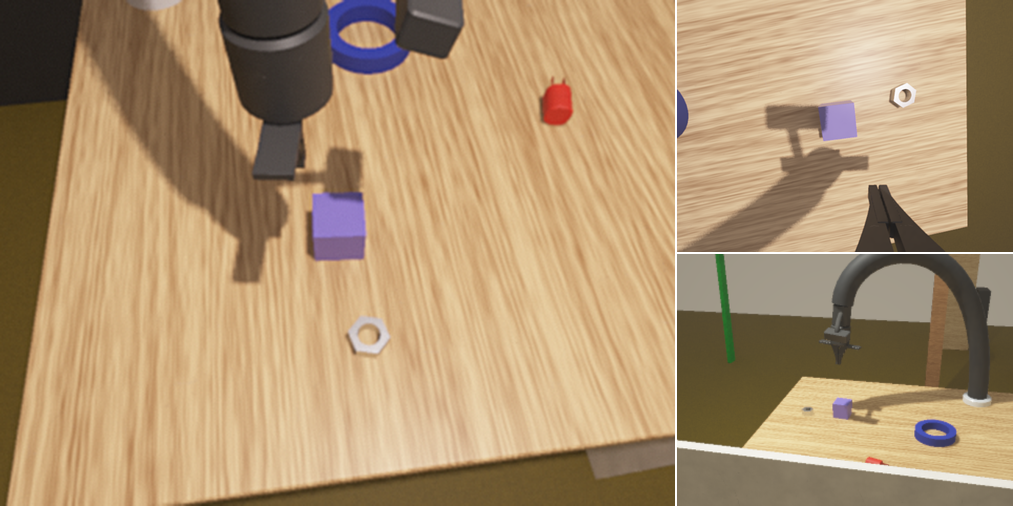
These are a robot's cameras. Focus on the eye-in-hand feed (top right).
(1) The nut at (908, 97) and the point at (965, 234): which one is nearer to the camera?
Solution: nut at (908, 97)
(2) distance from camera to the point at (978, 80)? (in cm)
Solution: 99.1
(3) What distance separates the cube at (837, 120) from the camera? (in cm)
Solution: 20.9
(4) closest to cam between the point at (847, 55) and the point at (727, 209)?
Solution: point at (847, 55)
(5) Is the gap between the camera and the point at (987, 184) smaller than 200 cm? True or false?
Solution: True
(6) Camera distance of the point at (942, 90)? (in cm)
Solution: 25.7
(7) Please report the distance between the lens and the point at (933, 91). (in cm)
Solution: 25.6
(8) What distance is there between the point at (727, 209) and the point at (942, 90)? (in cm)
Solution: 43.2
